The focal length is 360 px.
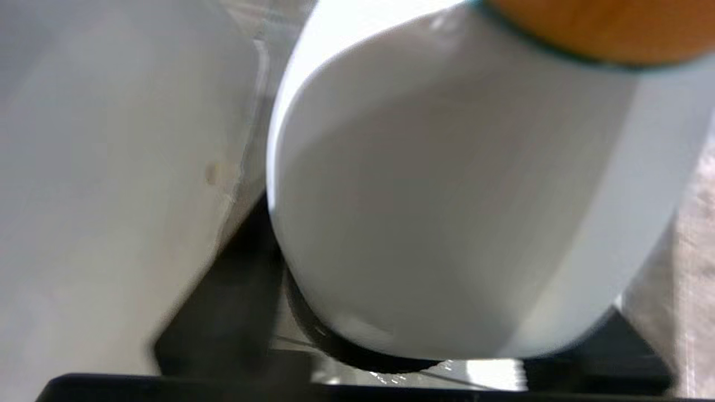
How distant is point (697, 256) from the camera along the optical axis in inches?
10.24

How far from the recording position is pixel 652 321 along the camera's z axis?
0.251m

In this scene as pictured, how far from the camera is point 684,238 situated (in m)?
0.263

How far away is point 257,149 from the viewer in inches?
10.84

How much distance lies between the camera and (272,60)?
0.299 metres

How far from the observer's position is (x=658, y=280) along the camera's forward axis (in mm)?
258

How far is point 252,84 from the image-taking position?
0.911 ft
